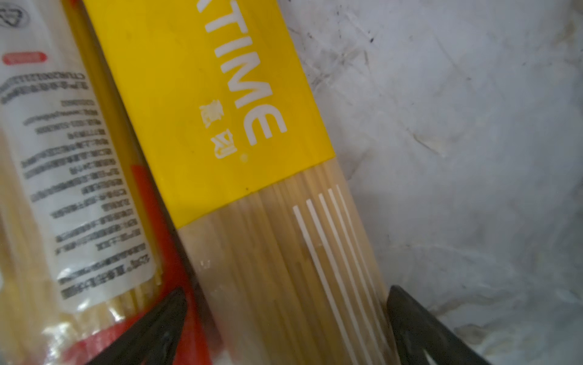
Q1. Estimate the real-world distance between pixel (x=99, y=78) and pixel (x=266, y=28). Measure in metres. Digits only.
A1. 0.079

Q2. i need the depth for pixel (x=434, y=171)
Measure in metres. Digits only.
A2. 0.107

Q3. How far off is pixel (x=99, y=78) from whoever took this picture? Measure in metres. Digits only.
A3. 0.093

Q4. Does the gap between the lens and pixel (x=266, y=28) exceed 0.047 meters? (yes/no)
A4. Yes.

Q5. How far is pixel (x=282, y=73) from me, looking through this camera? Measure in metres. Digits only.
A5. 0.082

Q6. Which object has the greater depth, pixel (x=281, y=281) or pixel (x=497, y=312)?
A6. pixel (x=497, y=312)

Q7. How far away from the viewer does pixel (x=250, y=17) sit? Measure in metres. Digits only.
A7. 0.082

